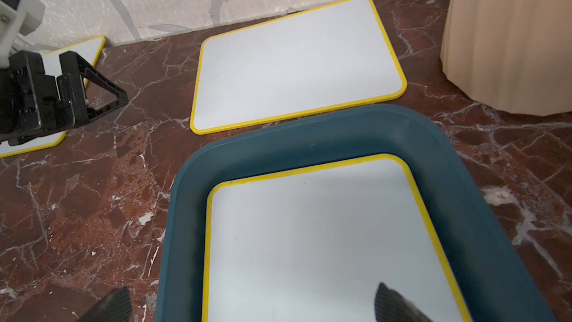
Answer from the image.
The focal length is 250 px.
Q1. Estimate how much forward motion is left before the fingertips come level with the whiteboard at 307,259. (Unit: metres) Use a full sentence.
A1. The forward offset of the whiteboard at 307,259 from the gripper's fingertips along the gripper's pointing direction is 0.107 metres.

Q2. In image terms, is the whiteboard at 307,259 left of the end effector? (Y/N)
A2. N

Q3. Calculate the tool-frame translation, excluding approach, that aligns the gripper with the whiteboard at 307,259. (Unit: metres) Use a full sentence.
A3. The sideways and vertical offset from the gripper's axis to the whiteboard at 307,259 is 0.051 metres to the right and 0.097 metres down.

